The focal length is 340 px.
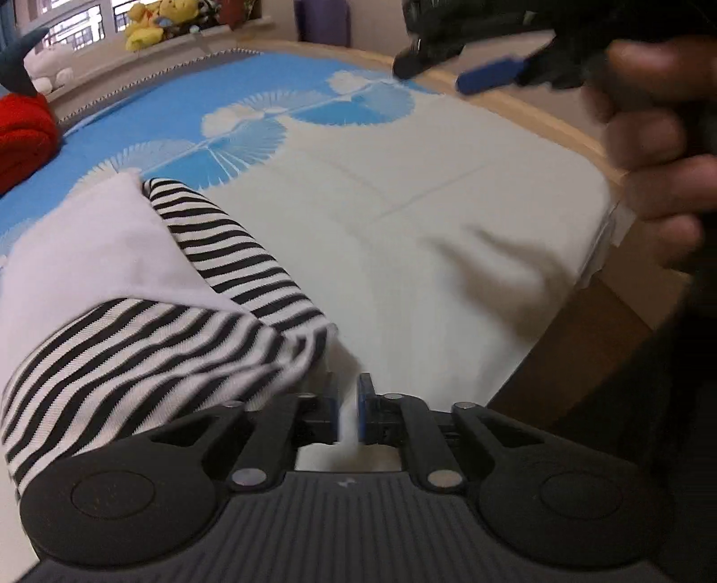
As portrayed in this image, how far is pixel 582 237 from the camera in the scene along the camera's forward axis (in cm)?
32.6

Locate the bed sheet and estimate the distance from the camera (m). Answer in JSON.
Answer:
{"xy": [403, 233], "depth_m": 0.321}

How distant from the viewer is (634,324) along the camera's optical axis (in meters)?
0.695

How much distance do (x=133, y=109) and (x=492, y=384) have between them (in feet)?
3.360

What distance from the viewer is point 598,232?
1.101 ft

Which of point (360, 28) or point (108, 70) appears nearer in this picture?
point (108, 70)

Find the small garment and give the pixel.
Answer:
(135,350)

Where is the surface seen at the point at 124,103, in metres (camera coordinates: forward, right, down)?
(0.713, -0.690, -0.602)

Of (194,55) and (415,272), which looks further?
(194,55)

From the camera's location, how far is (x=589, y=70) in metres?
0.104

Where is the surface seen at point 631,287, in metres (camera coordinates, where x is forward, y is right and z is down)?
(0.710, 0.815, -0.038)

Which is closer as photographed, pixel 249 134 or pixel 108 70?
pixel 249 134

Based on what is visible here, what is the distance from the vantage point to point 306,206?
350mm

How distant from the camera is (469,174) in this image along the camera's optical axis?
398mm

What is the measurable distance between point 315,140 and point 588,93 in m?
0.400

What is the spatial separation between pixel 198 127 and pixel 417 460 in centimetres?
65.0

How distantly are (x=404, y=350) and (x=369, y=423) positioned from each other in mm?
145

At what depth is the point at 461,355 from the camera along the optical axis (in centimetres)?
23.6

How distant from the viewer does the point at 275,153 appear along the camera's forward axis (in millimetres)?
431
